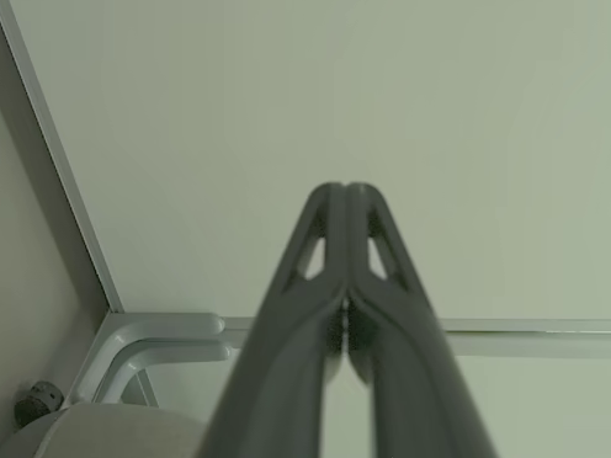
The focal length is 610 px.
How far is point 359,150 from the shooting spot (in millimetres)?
732

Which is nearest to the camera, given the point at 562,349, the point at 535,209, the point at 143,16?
the point at 143,16

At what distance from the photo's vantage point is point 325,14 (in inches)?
24.73

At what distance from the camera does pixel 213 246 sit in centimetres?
86.8

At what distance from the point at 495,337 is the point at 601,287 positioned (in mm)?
161

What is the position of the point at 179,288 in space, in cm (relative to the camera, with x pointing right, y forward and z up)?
(-18.7, 93.0, -8.8)

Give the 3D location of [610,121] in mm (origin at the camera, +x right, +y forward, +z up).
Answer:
(340, 645, 120)

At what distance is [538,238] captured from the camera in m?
0.771

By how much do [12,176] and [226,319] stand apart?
37.3 centimetres

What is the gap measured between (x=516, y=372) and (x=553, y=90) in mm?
422

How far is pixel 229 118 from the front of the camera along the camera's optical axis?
72.8 centimetres

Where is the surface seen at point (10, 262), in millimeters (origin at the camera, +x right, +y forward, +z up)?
(-388, 814, -43)

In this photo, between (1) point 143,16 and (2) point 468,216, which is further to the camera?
(2) point 468,216

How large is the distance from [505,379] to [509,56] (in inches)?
18.95

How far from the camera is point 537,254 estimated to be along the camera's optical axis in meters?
0.787

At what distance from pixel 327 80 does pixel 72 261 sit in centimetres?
52.4

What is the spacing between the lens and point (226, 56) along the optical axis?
674 mm

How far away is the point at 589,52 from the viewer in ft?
1.969

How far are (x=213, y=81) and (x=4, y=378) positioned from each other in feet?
1.558

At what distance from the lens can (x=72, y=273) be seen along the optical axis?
95.8cm

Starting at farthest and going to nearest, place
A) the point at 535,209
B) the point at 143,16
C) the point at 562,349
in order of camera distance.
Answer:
the point at 562,349 > the point at 535,209 > the point at 143,16

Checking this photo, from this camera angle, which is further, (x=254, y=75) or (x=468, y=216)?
(x=468, y=216)
